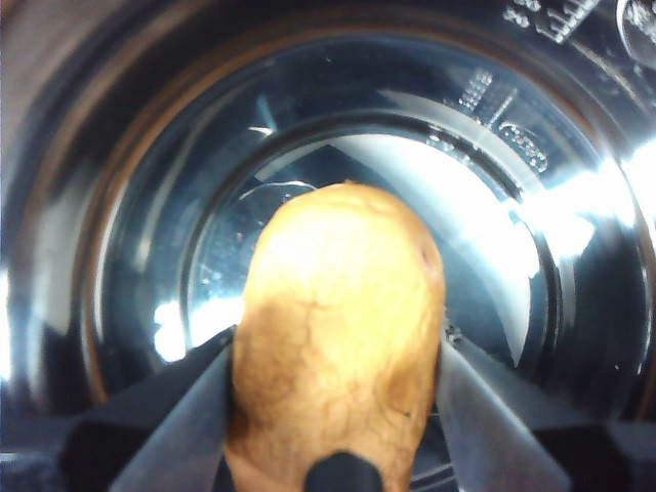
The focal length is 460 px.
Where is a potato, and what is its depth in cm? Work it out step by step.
Pixel: (338, 335)
Opposite edges: (328, 455), (350, 182)
Span in the image = sqrt((350 - 328)**2 + (455 - 182)**2) = 274 px
Physical span ~ 6.8 cm
Distance = focal length * physical span / span in the image = 460 * 6.8 / 274 = 11.4 cm
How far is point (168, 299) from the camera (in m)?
0.18
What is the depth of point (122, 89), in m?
0.14
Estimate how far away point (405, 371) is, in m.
0.11
